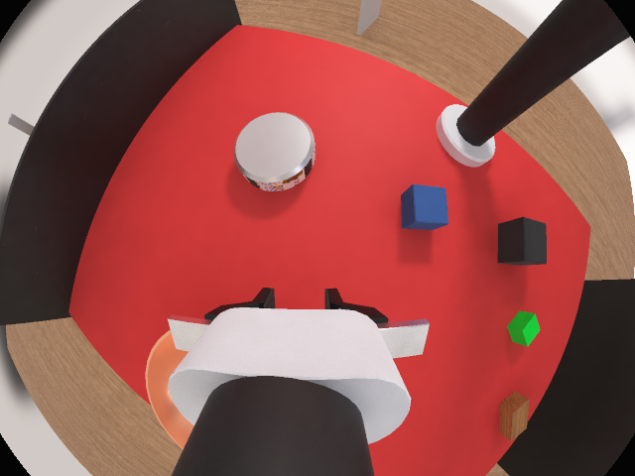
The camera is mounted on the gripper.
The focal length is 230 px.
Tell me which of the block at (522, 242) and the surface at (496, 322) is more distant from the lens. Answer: surface at (496, 322)
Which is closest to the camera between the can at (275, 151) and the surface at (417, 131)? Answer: can at (275, 151)
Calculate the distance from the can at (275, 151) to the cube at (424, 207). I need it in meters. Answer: 0.153
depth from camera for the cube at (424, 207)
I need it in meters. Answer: 0.203
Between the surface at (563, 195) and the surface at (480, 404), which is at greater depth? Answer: surface at (563, 195)
